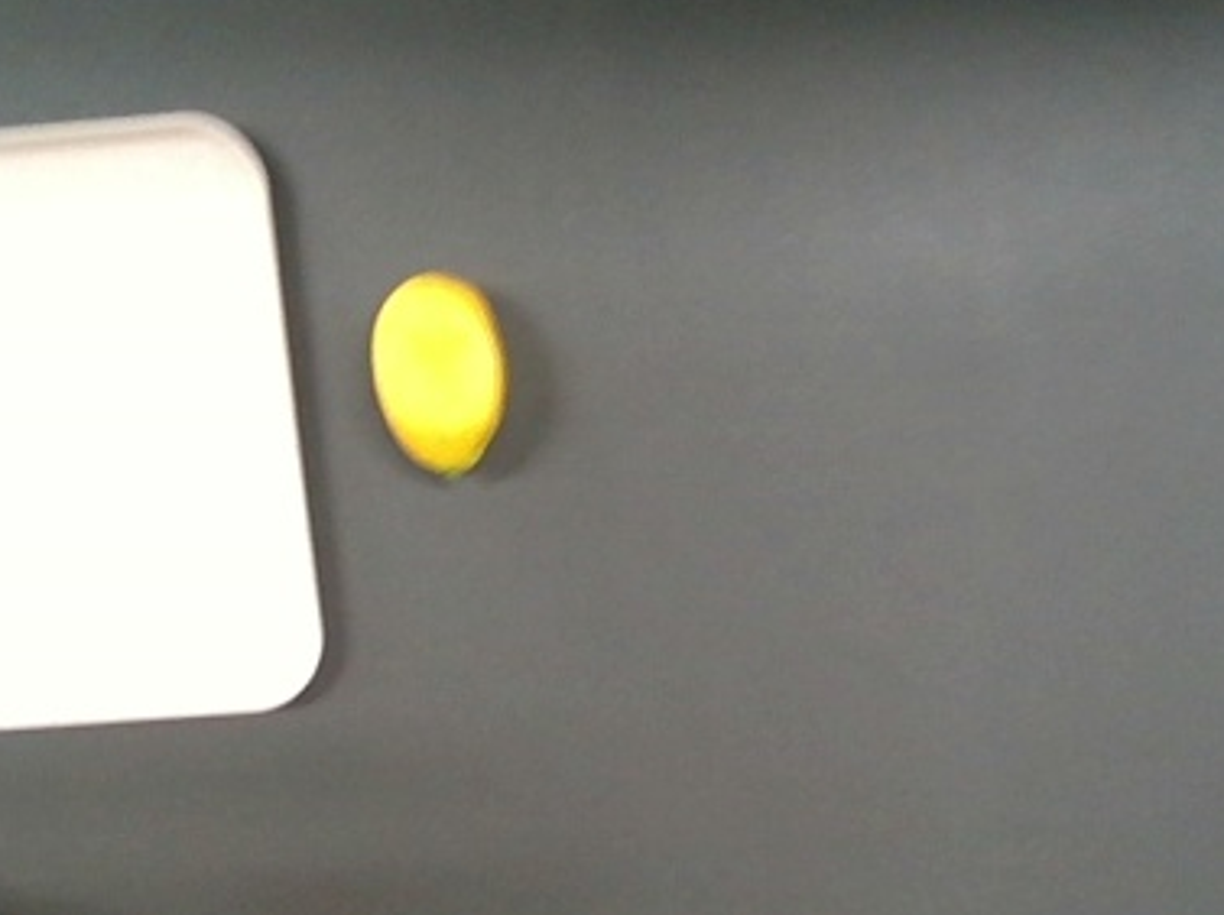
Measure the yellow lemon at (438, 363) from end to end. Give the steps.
Actual span ≈ 8.4 cm
Edges: (438, 274), (438, 472)
Span in the image = 472 - 274 = 198 px
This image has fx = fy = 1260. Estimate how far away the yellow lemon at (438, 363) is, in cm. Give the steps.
Distance from the camera = focal length * actual span / span in the image = 1260 * 8.4 / 198 = 53.5 cm
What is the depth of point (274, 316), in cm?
56.3
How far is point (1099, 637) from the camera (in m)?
0.590
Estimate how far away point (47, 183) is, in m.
0.553
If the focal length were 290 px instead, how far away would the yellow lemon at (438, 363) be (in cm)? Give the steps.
Distance from the camera = focal length * actual span / span in the image = 290 * 8.4 / 198 = 12.3 cm
